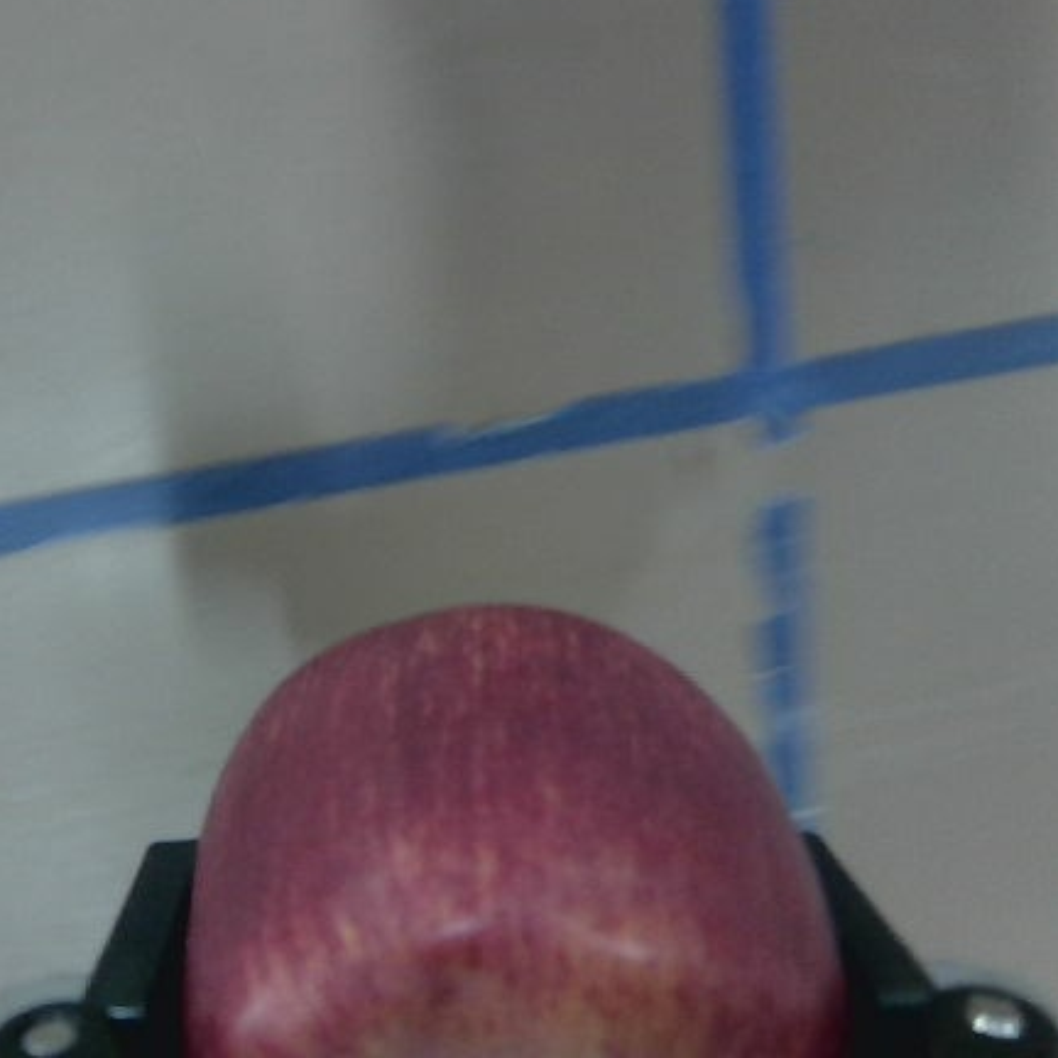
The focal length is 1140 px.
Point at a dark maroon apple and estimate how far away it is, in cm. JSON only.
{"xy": [495, 838], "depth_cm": 11.6}
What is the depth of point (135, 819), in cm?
22.8
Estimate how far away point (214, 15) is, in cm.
19.8
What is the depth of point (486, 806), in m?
0.12
